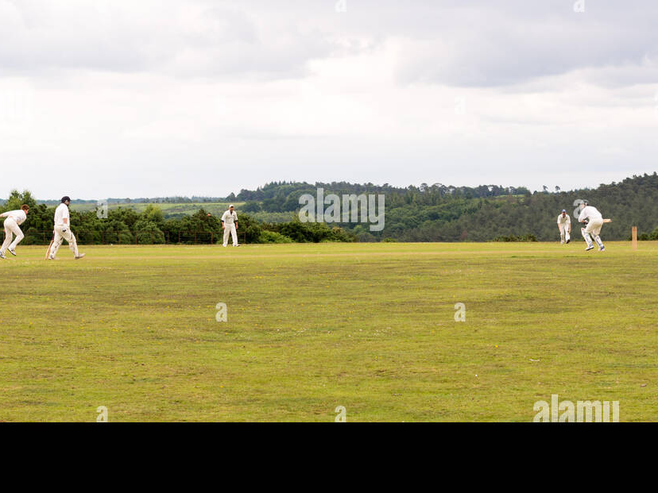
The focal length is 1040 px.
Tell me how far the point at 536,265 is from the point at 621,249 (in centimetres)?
1347

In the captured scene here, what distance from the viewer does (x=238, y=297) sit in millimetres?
21571

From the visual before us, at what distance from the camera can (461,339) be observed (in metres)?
14.4

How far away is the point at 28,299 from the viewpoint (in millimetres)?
20841

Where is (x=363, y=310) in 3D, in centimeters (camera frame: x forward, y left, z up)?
(1863, -62, -114)

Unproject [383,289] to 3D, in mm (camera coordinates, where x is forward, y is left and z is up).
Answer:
(23518, -1232, -971)

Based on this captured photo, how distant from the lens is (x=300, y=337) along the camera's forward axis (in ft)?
48.3

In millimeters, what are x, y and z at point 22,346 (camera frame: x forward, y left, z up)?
(13965, 4096, -1339)

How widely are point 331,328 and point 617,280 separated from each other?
1187 centimetres

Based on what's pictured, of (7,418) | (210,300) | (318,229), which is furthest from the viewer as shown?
(318,229)

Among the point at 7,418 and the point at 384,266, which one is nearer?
the point at 7,418

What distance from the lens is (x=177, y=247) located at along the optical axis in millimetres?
54445

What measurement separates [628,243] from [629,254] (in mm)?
16630

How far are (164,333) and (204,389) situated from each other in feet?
16.5

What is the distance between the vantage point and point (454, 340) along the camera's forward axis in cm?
1426

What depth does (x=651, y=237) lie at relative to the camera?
240 ft

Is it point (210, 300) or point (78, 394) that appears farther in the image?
point (210, 300)

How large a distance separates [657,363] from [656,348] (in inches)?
56.7

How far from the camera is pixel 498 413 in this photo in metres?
9.05

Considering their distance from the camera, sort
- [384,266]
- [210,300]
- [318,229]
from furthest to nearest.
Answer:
[318,229] > [384,266] > [210,300]

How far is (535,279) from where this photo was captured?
2591 cm

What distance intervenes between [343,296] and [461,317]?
479 cm
